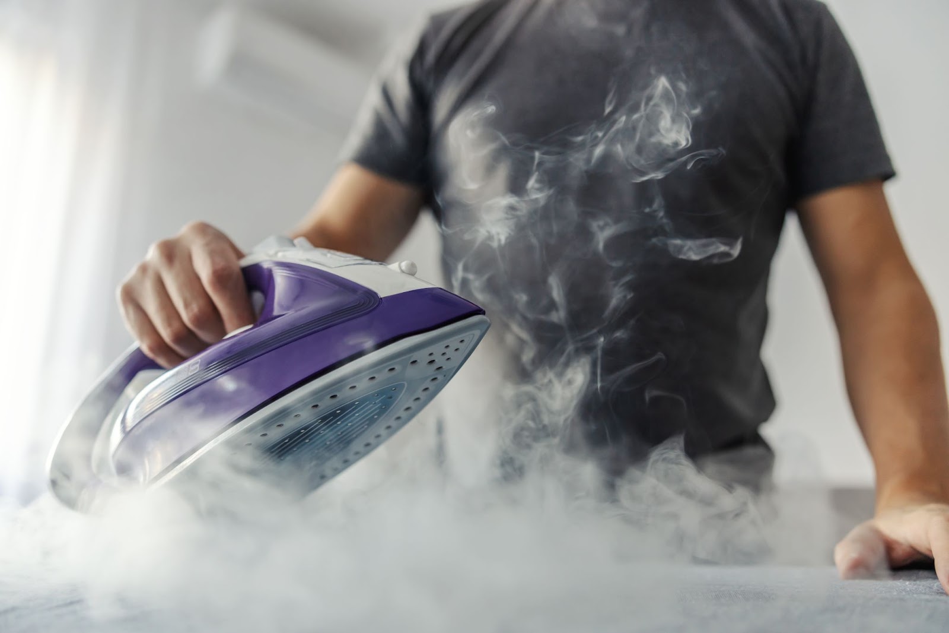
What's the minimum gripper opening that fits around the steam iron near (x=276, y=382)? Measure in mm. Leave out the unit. 130
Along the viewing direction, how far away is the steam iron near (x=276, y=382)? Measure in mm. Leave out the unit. 495
